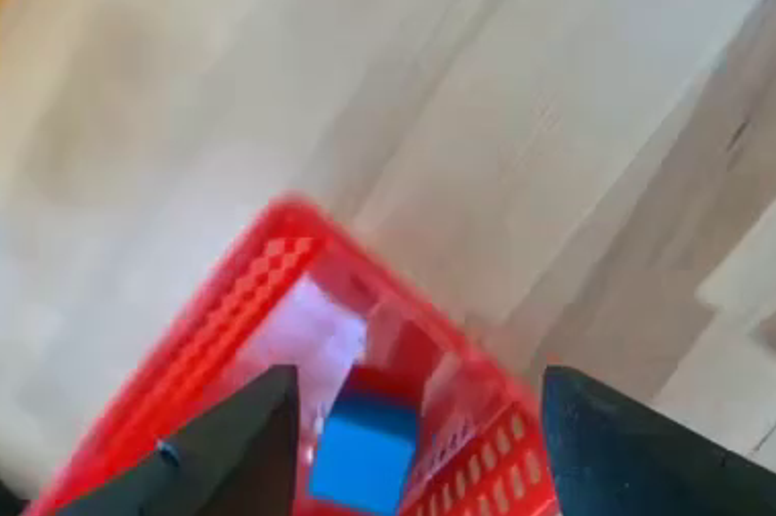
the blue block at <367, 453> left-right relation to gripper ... Left.
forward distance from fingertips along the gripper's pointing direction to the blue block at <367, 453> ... 9cm.
